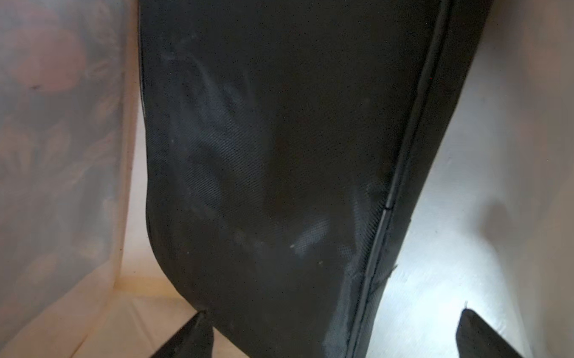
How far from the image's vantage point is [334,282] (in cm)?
13.2

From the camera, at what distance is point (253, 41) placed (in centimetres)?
12.1

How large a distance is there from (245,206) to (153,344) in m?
0.123

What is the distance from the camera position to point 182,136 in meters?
0.171

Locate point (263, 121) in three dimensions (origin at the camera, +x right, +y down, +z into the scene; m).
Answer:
(-0.009, -0.024, 0.130)

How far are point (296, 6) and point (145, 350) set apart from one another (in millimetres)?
216

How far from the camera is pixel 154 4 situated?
159 millimetres

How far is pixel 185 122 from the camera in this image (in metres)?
0.166

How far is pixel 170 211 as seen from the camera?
19.7 centimetres

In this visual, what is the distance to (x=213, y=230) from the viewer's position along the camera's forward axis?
176mm

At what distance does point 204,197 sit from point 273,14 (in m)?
0.101

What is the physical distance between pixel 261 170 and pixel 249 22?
60mm

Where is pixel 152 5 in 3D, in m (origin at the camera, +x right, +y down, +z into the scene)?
(-0.069, -0.086, 0.160)

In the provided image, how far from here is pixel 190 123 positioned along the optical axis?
0.538ft

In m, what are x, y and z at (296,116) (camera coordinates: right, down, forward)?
(0.005, -0.024, 0.119)

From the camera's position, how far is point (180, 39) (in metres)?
0.152
